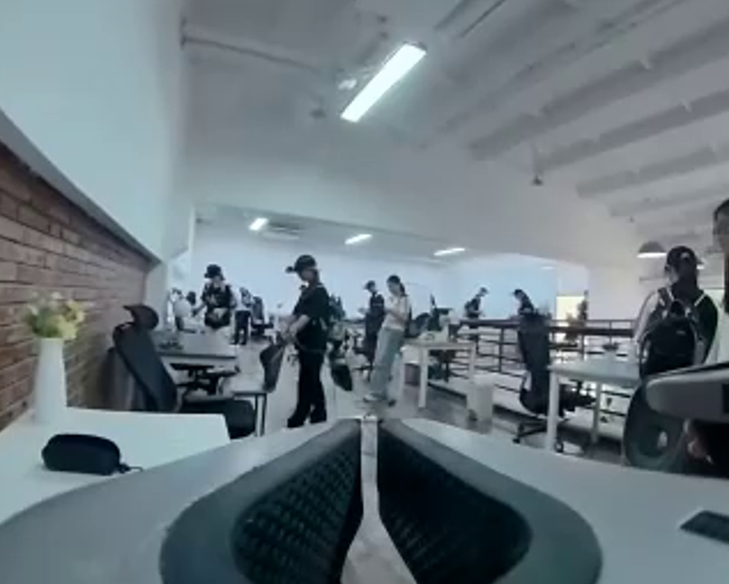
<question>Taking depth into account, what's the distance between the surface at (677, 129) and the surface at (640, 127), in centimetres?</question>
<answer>approximately 50 cm</answer>
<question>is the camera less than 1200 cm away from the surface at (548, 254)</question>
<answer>yes</answer>
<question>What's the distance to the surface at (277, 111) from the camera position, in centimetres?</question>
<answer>approximately 347 cm</answer>
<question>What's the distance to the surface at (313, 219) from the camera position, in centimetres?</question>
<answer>approximately 386 cm</answer>
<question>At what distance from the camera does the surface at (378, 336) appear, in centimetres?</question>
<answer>approximately 432 cm</answer>
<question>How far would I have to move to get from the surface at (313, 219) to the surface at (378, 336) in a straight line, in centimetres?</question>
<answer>approximately 163 cm</answer>
